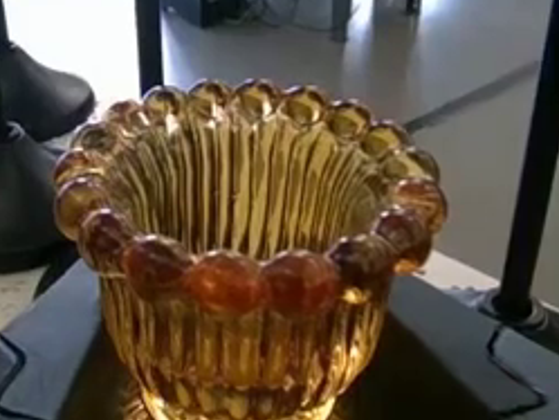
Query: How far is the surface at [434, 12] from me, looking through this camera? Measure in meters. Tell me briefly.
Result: Close to 3.71 m.
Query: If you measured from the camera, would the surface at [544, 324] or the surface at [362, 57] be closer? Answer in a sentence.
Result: Pretty sure it's the surface at [544, 324].
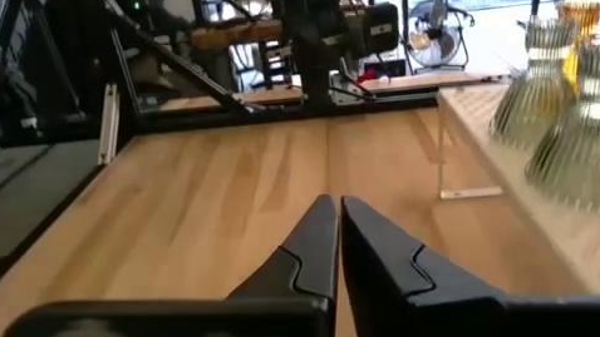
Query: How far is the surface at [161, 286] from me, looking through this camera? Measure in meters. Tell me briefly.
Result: Close to 0.43 m.
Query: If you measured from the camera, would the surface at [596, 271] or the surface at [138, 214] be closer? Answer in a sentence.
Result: Pretty sure it's the surface at [596, 271].
